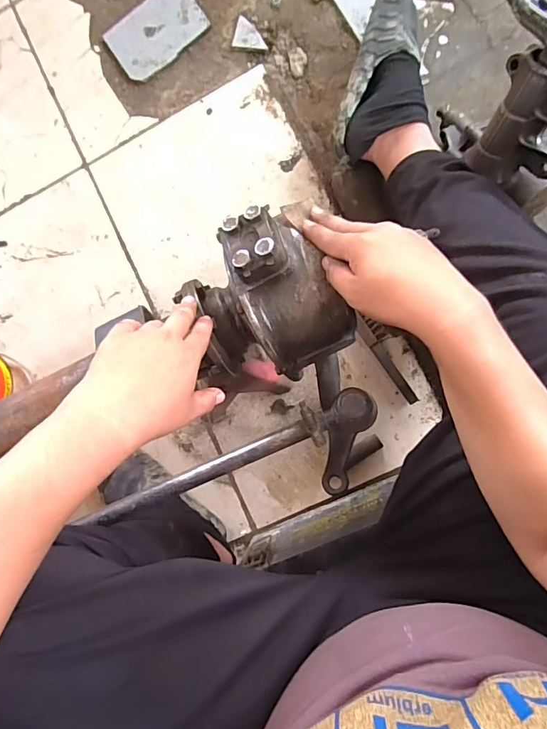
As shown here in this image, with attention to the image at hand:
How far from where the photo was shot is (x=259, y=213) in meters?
0.431

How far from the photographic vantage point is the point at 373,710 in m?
0.287

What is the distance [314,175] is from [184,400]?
601mm

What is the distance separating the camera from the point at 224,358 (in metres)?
0.501

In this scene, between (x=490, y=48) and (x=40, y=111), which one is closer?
(x=490, y=48)

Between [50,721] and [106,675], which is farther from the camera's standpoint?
[106,675]

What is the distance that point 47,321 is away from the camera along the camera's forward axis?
2.858ft

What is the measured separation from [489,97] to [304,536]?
788 millimetres

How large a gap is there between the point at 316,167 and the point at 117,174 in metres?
0.386

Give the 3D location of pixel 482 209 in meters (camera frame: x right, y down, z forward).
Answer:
(0.273, -0.203, 0.594)

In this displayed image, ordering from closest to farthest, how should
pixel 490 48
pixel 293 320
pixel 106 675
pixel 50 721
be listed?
1. pixel 50 721
2. pixel 106 675
3. pixel 293 320
4. pixel 490 48

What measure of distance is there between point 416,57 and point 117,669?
2.850 feet

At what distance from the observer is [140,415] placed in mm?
338

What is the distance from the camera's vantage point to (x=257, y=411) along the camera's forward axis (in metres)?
0.826

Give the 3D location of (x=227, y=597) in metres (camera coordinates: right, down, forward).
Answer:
(-0.047, 0.238, 0.444)

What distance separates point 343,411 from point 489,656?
0.236m

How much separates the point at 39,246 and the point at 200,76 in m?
0.453

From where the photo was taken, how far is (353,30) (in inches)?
31.76

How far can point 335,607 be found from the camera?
462 mm

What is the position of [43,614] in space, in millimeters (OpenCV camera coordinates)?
(-180, 196, 337)

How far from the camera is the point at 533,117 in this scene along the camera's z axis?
57.5cm

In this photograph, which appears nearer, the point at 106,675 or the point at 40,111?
the point at 106,675

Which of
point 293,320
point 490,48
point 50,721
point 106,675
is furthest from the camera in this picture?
point 490,48
